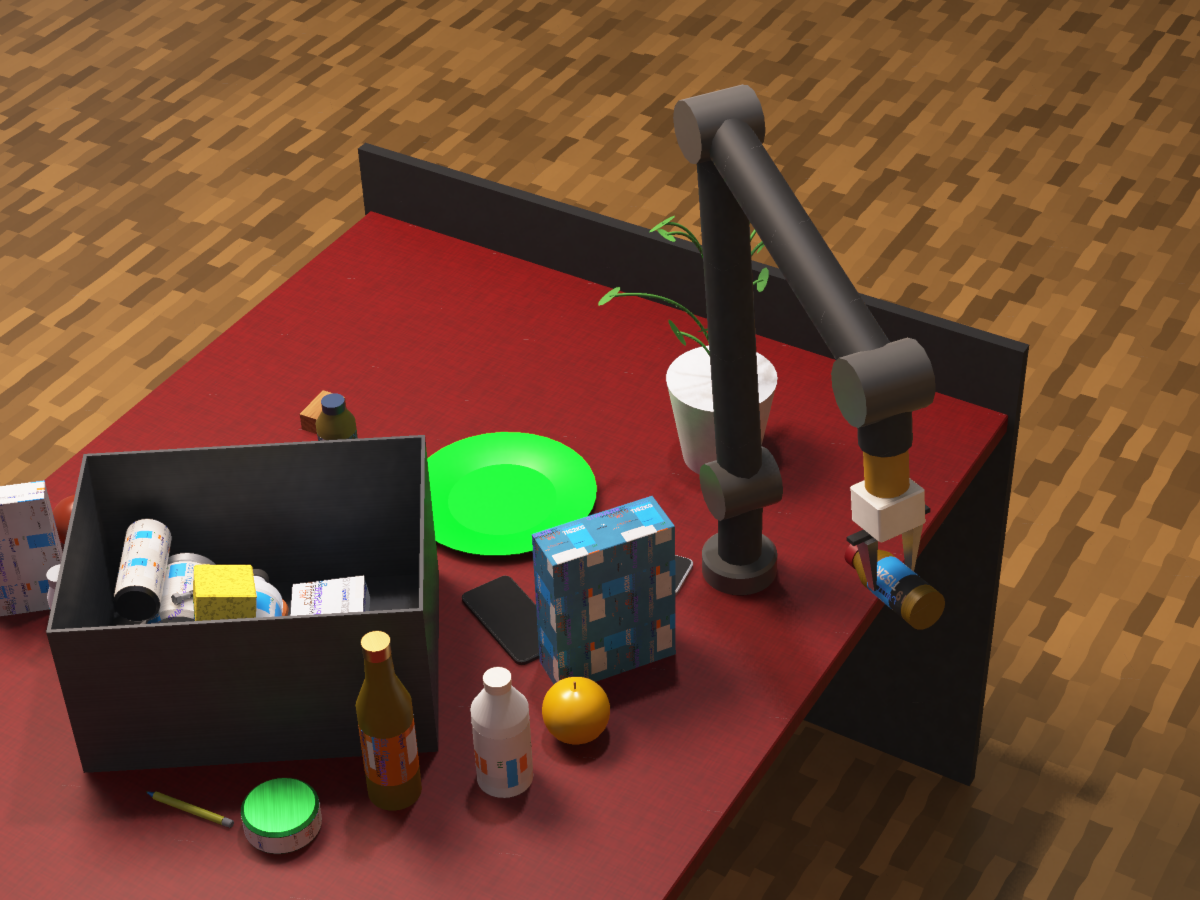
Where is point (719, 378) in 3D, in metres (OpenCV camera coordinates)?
(0.137, -0.082, 2.430)

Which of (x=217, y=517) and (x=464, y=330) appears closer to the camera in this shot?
(x=217, y=517)

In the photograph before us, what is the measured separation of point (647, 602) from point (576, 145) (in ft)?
8.333

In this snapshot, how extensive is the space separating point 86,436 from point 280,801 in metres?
1.897

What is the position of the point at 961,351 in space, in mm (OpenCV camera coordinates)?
(482, -131, 2824)

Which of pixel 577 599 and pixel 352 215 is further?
pixel 352 215

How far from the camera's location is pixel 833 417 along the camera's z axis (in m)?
2.851

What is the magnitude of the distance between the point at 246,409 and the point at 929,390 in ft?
3.832

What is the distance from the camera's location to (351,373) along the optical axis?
9.696 ft

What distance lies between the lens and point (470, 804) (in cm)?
233.8

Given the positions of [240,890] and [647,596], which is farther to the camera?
[647,596]

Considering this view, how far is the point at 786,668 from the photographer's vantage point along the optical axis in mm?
2487

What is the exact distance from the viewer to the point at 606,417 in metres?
2.864

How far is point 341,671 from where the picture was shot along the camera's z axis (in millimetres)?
2312

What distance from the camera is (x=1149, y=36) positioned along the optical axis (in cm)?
514.2

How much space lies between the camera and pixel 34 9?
212.84 inches

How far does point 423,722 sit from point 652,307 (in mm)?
900
